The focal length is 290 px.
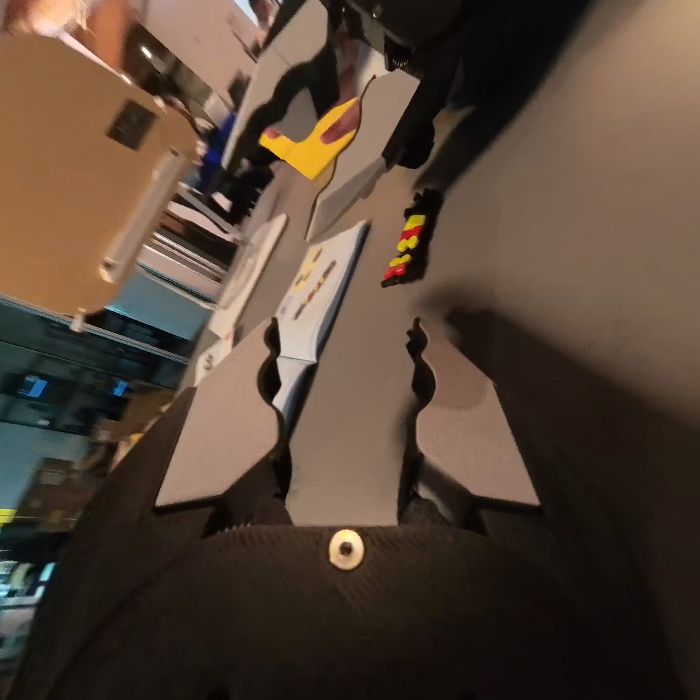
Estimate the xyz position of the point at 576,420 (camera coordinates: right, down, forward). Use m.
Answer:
(0.077, 0.024, 0.100)

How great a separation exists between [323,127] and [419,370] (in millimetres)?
392

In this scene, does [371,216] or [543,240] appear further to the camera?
[371,216]

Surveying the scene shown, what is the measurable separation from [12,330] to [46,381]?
915mm

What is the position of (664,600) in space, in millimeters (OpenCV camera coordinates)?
(78, 62, 72)

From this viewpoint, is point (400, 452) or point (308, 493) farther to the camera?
point (308, 493)

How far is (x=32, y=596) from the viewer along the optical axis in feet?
9.97

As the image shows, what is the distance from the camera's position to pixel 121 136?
41.4cm

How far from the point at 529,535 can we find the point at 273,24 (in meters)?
0.26

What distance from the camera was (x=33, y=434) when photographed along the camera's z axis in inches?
172.37

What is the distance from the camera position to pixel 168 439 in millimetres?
74

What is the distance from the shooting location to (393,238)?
0.23 m

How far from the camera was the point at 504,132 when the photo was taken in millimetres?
182

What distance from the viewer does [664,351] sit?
0.297 ft

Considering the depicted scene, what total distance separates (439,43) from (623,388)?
18.5 centimetres

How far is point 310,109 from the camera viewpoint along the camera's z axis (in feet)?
0.66

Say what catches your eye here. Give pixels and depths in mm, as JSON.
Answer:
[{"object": "grey table", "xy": [568, 189], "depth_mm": 136}]

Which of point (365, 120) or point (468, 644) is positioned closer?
point (468, 644)
